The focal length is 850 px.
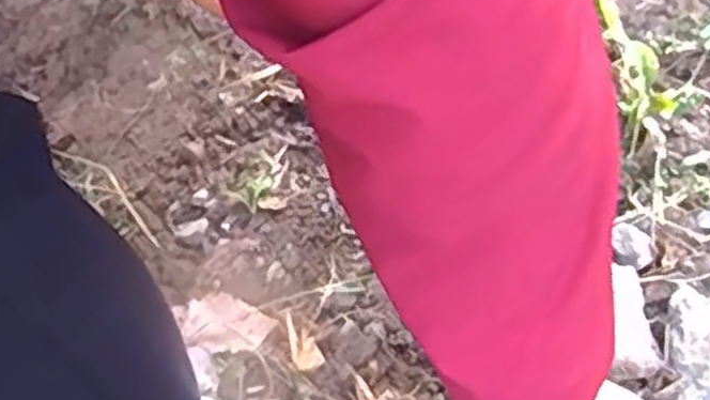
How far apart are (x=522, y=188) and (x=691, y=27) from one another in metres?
0.444

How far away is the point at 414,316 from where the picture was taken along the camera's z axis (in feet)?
1.143

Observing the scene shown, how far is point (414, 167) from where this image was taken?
0.273m

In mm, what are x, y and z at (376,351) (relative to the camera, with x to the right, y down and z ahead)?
(16, 107, 598)

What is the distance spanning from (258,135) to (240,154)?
21 mm

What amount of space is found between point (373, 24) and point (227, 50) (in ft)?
1.669

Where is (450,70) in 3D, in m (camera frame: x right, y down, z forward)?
(0.028, -0.037, 0.246)

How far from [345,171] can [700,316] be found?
0.355 metres

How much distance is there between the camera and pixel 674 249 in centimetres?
58.4

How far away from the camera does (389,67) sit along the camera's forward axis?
243mm

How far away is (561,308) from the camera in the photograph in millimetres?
337

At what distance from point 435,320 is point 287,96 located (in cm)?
38.3

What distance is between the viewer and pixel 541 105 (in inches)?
10.71

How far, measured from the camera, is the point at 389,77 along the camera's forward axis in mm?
245

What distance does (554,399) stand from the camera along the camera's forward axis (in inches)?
14.67

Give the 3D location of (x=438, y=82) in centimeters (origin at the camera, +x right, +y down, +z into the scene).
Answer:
(2.5, -3.4, 24.7)

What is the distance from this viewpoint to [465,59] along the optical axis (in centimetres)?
24.6

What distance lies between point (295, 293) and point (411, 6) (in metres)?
0.417
